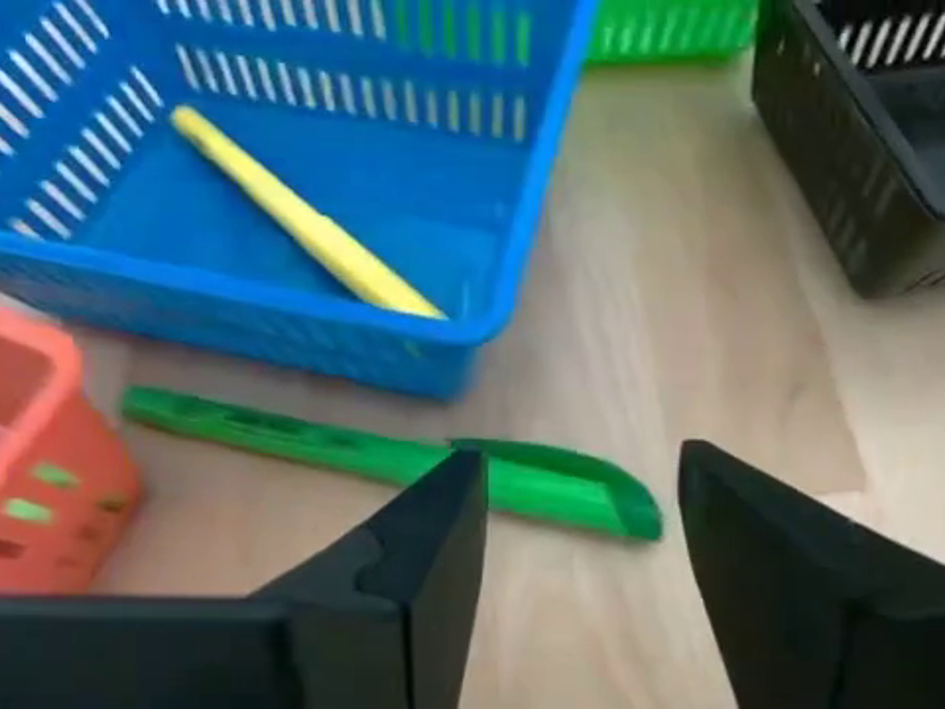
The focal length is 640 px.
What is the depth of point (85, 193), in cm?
20.1
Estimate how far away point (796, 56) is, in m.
0.184
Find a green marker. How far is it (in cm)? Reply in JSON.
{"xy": [377, 457], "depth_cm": 16.1}
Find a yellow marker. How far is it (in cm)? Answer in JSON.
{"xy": [304, 213], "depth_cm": 18.6}
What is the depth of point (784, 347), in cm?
18.1
